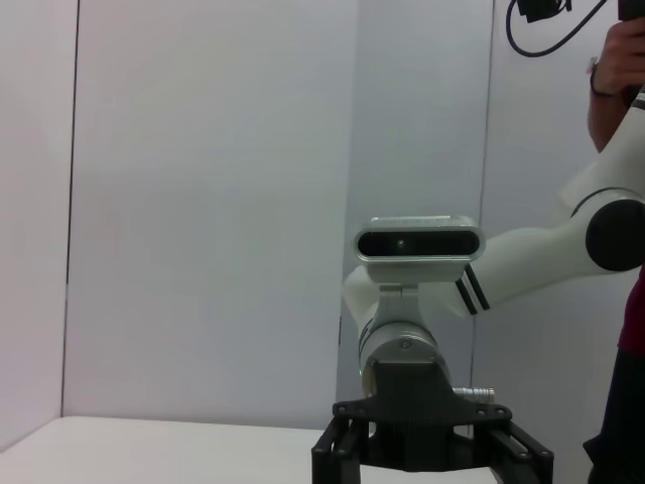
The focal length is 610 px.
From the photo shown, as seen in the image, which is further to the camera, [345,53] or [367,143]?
[367,143]

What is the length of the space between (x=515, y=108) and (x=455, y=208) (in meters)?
0.27

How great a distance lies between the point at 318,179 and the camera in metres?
0.83

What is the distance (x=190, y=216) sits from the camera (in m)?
0.83

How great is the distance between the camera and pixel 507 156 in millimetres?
1393

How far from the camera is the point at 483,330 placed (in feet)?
4.58

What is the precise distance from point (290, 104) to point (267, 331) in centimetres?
30.9

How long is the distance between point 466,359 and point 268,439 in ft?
2.47

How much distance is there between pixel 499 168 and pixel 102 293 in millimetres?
931

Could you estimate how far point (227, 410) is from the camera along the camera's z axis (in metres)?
0.82

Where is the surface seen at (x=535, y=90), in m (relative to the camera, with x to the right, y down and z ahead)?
(0.499, -0.351, 1.405)

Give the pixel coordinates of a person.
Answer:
(607,113)

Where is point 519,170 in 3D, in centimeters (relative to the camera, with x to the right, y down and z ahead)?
(45.9, -16.6, 139.2)

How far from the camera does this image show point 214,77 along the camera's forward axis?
0.83m

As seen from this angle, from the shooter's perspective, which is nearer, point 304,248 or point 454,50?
point 304,248

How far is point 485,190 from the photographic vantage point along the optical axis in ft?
4.56

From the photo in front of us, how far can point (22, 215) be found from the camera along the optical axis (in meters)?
0.72
